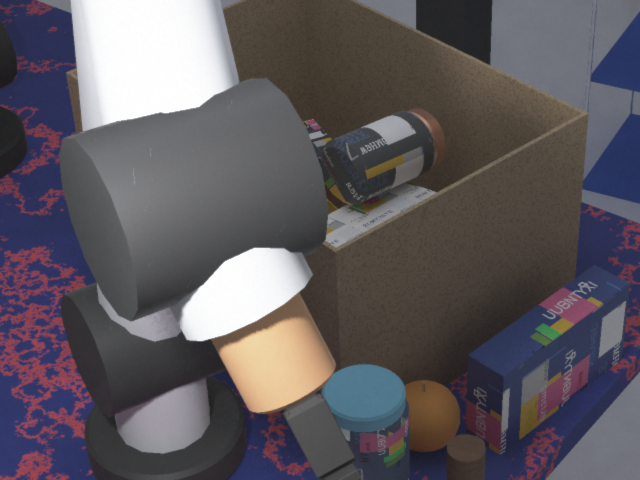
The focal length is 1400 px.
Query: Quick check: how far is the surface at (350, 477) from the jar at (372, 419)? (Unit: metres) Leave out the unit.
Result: 0.26
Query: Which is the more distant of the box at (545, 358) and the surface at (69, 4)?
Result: surface at (69, 4)
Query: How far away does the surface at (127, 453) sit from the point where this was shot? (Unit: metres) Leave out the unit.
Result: 1.20
